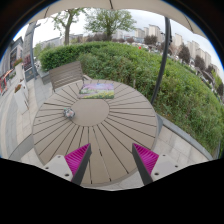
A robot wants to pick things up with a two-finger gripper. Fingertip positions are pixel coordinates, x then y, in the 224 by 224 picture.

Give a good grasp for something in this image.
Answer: [[64, 118], [74, 110]]

